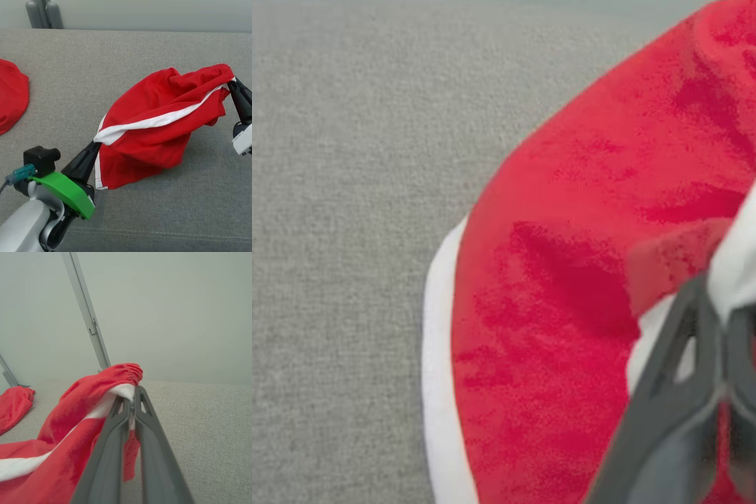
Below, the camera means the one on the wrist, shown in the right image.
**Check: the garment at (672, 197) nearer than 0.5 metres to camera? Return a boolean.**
true

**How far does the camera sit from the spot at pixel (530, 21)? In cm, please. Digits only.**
39.7

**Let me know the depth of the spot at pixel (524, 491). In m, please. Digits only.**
0.173

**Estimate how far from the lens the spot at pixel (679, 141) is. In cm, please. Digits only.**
22.5

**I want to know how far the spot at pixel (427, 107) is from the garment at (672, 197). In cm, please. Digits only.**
12.4

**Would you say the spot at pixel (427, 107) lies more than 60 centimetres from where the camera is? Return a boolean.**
false

